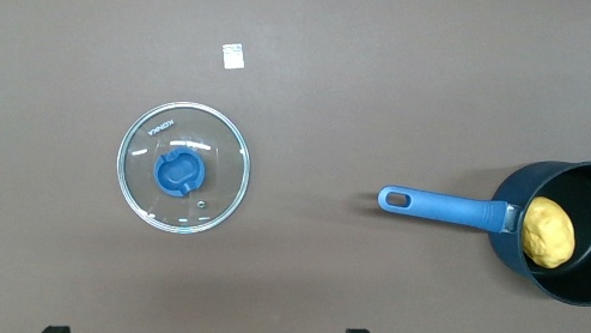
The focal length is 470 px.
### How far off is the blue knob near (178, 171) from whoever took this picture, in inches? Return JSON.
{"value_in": 22.2}

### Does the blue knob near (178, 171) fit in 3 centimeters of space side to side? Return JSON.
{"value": false}

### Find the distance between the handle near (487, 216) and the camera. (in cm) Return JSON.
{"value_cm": 52.5}

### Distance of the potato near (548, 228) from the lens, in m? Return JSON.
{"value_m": 0.556}

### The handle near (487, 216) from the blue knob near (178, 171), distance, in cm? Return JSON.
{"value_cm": 36.2}

